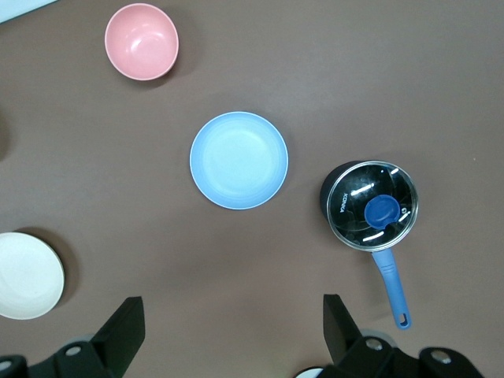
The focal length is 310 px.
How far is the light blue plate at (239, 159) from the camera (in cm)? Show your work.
True size ~ 19.8 cm
Opposite edges: (239, 112), (239, 209)
Size in pixels = 209 - 112 = 97 px
Distance from the camera = focal length * true size / size in pixels = 310 * 19.8 / 97 = 63.3 cm
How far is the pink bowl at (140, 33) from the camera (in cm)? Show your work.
True size ~ 13.4 cm
Opposite edges: (105, 41), (178, 41)
Size in pixels = 178 - 105 = 73 px
Distance from the camera = focal length * true size / size in pixels = 310 * 13.4 / 73 = 56.9 cm
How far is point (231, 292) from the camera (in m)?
0.68
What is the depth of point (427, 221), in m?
0.66
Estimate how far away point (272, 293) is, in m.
0.68
